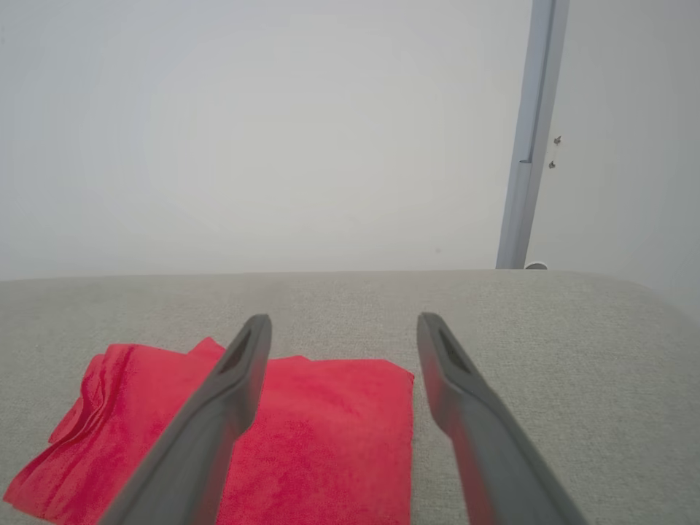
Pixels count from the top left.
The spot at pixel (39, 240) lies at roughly 68.2 centimeters from the camera.
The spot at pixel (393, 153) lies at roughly 59.3 centimeters from the camera.
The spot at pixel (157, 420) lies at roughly 22.7 centimeters from the camera.
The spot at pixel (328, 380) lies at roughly 25.6 centimeters from the camera.
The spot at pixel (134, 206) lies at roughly 64.4 centimeters from the camera.
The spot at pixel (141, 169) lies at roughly 61.2 centimeters from the camera.
